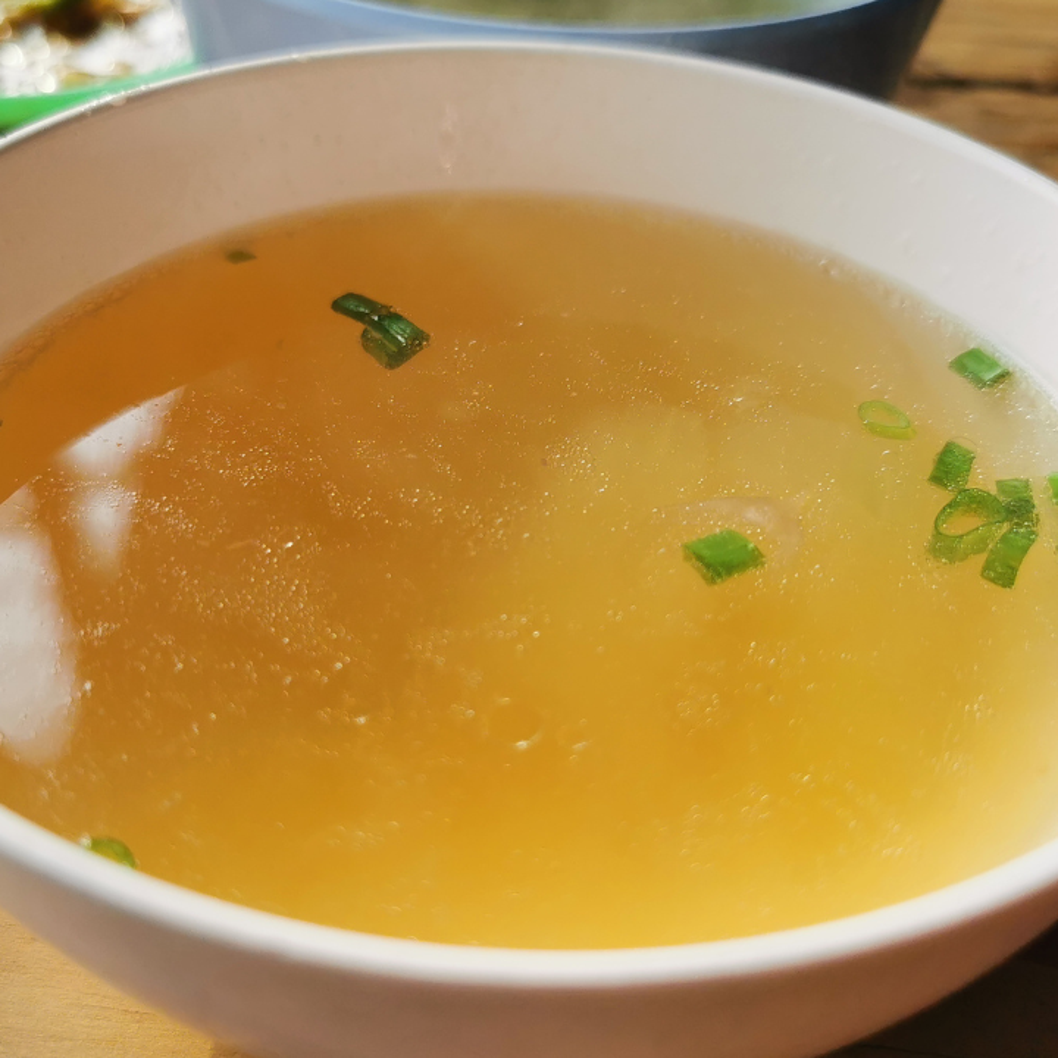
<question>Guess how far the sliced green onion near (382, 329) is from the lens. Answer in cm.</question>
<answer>22.5 cm</answer>
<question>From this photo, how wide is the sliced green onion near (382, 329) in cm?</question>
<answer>0.7 cm</answer>
